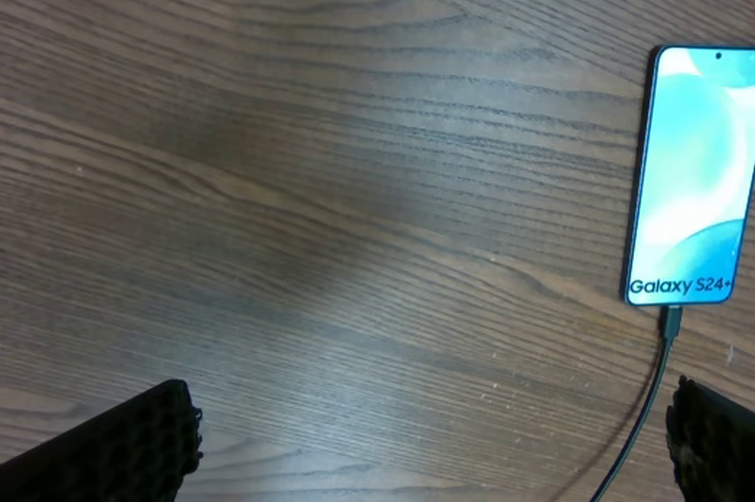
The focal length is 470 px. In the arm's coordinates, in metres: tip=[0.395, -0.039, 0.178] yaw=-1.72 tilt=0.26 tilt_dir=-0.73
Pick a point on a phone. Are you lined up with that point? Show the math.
Phone: pixel (710, 88)
Spot straight below the gripper: (373, 226)
Gap right in the picture ≈ 0.195 m
Gap up in the picture ≈ 0.080 m
Picture right, in the arm's axes = (cos(yaw), sin(yaw)) = (cos(-1.72), sin(-1.72)) = (-0.149, -0.989)
Picture up, in the arm's axes = (-sin(yaw), cos(yaw)) = (0.989, -0.149)
Move = gap right × picture right + gap up × picture up = 0.195 × (-0.149, -0.989) + 0.080 × (0.989, -0.149) = (0.050, -0.205) m
Target = tip + move = (0.395, -0.039) + (0.050, -0.205) = (0.445, -0.244) m
Length of the move = √(0.050² + (-0.205)²) = 0.211 m
Lined up (within 0.02 m)? 0.211 ≥ 0.02, so no
